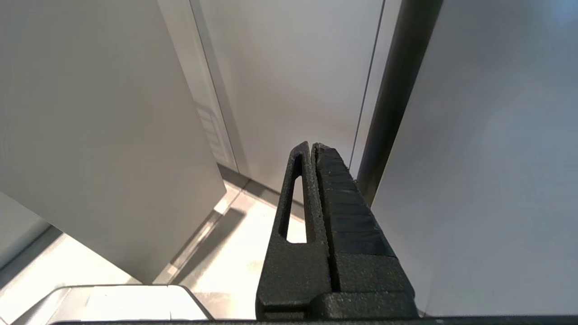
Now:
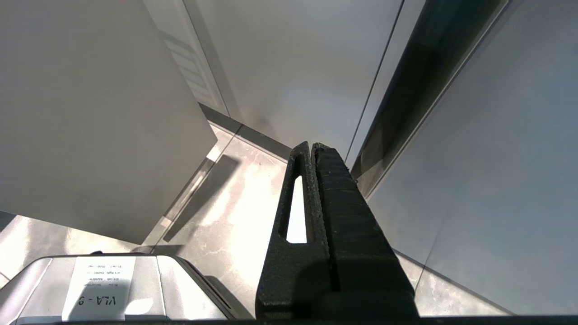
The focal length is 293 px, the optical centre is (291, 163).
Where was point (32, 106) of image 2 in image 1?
[96, 141]
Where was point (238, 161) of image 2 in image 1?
[244, 214]
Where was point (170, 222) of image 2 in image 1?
[176, 270]
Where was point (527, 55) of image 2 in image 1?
[445, 95]
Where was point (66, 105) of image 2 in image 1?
[118, 143]
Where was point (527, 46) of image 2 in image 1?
[443, 89]
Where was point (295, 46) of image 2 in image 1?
[295, 105]
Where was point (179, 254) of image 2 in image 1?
hidden
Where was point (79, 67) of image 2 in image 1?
[132, 116]
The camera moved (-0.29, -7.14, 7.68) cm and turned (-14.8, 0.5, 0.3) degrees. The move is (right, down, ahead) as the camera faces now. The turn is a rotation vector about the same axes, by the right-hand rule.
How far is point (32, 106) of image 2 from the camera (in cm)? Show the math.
In image 1: (96, 141)
Lens distortion: small
Corrected for the turn = (96, 141) rotated by (14.8, -0.5, -0.3) degrees = (81, 62)
Parallax in x = 81 - 32 = 49 px
Pixels from centre = 81 - 291 = -210 px
Depth = (focal length * move right - pixels from centre * move ahead) / parallax = (293 * (-0.29) - (-210) * 7.68) / 49 = (-84.97 - (-1612.8)) / 49 = 1527.83 / 49 = 31.2 cm
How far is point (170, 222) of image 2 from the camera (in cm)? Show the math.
In image 1: (176, 270)
Lens distortion: small
Corrected for the turn = (176, 270) rotated by (14.8, -0.5, -0.3) degrees = (180, 191)
Parallax in y = 191 - 222 = -31 px
Pixels from centre = 191 - 163 = 28 px
Depth = (focal length * move down - pixels from centre * move ahead) / parallax = (293 * (-7.14) - 28 * 7.68) / (-31) = (-2092.02 - 215.04) / (-31) = -2307.06 / (-31) = 74.4 cm
